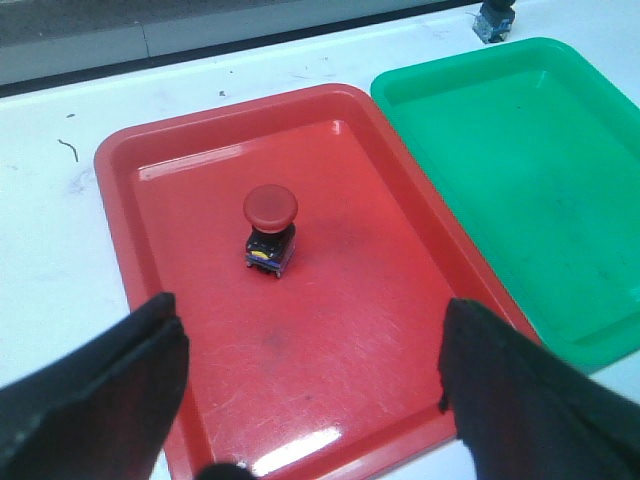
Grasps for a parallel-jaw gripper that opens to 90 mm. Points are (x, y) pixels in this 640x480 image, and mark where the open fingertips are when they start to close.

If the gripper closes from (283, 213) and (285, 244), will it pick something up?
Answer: No

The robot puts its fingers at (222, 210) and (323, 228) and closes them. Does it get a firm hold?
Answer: Yes

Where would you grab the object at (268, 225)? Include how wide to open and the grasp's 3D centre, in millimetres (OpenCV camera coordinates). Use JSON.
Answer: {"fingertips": [[230, 229], [310, 228]], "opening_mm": 59, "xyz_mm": [-37, 8, 365]}

